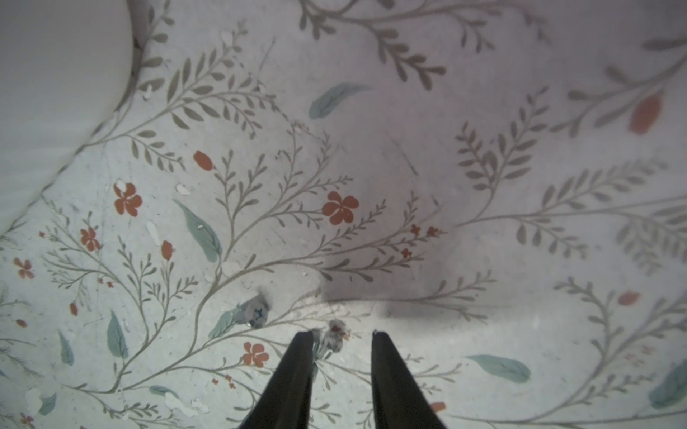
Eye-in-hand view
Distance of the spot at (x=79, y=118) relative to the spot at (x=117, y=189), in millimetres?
37

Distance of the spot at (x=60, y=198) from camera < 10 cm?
No.

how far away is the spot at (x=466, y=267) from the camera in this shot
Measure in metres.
0.097

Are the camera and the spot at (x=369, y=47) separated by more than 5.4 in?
No.

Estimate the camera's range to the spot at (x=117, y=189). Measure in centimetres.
11.5

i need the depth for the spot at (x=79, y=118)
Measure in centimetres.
8.8

